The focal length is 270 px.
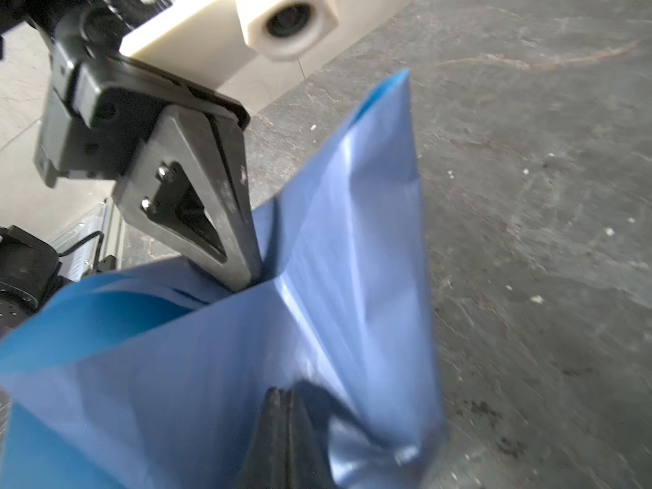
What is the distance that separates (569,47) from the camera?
33.7 cm

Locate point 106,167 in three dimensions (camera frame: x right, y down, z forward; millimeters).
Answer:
(-103, -34, 114)

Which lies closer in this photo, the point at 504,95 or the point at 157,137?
the point at 157,137

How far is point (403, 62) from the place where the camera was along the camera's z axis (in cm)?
43.4

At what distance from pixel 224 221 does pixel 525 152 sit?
0.950ft

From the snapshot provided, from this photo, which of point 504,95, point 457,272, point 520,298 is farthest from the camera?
point 504,95

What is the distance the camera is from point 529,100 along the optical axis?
12.40 inches

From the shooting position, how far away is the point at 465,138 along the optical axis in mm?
315

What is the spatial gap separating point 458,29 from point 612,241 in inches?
13.86

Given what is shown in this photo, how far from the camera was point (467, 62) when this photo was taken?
0.38 meters

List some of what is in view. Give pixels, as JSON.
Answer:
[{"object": "paper", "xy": [185, 368]}]

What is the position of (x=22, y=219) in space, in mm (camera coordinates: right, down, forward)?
(-647, -51, 495)

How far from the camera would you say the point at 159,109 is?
0.11 meters

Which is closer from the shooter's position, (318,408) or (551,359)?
(318,408)

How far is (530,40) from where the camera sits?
36.3cm

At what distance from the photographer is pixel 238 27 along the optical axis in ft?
0.34

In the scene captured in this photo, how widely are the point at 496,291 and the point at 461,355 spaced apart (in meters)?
0.05

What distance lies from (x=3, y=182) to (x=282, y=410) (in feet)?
2.41
